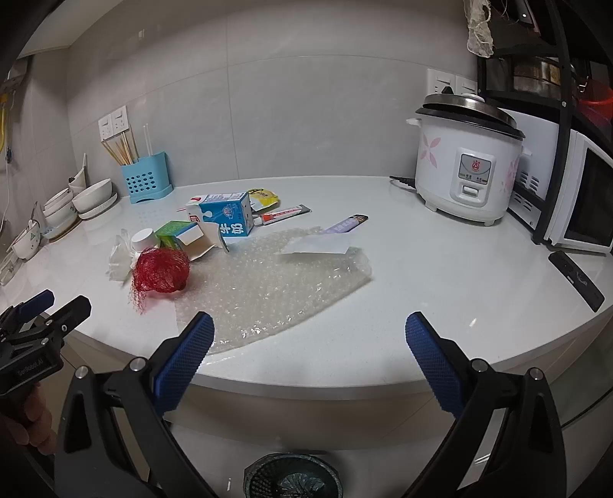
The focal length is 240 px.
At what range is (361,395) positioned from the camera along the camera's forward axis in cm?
18.3

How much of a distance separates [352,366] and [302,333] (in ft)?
0.196

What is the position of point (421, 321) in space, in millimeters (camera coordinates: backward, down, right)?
(-95, 32, 49)

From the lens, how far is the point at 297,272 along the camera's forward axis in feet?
0.985

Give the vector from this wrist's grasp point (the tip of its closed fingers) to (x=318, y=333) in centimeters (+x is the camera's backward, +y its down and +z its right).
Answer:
(-9.4, 4.6, 0.5)

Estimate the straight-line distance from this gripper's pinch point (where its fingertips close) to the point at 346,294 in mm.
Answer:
142

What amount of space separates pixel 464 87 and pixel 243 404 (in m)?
0.851

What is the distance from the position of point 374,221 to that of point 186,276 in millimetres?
314

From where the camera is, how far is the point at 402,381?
17.3cm

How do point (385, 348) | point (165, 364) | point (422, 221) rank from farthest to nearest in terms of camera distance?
point (422, 221)
point (385, 348)
point (165, 364)

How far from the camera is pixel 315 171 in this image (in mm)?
618

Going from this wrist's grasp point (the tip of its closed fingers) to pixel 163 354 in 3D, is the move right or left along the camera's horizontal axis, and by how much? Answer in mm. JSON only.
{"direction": "left", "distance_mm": 56}

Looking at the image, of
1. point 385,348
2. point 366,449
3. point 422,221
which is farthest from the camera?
point 366,449

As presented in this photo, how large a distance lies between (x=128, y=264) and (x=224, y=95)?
1.583ft

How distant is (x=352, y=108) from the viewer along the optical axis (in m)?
0.514

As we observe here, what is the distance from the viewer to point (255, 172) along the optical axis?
2.051 feet

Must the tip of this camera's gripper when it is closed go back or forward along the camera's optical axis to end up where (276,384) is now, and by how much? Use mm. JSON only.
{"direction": "forward", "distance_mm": 49}

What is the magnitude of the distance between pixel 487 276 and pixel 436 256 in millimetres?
88

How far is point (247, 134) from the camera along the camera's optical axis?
56.2cm

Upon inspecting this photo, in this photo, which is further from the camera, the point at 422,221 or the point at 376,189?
the point at 376,189

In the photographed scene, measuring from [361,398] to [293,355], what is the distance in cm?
7.7

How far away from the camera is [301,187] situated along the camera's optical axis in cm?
55.2

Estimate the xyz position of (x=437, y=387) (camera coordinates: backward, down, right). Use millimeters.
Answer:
(-71, 53, 48)

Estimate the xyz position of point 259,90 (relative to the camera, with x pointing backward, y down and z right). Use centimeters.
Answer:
(-49.3, -40.6, -13.7)

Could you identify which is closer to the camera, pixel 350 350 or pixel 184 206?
pixel 350 350

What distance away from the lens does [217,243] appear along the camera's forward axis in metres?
0.329
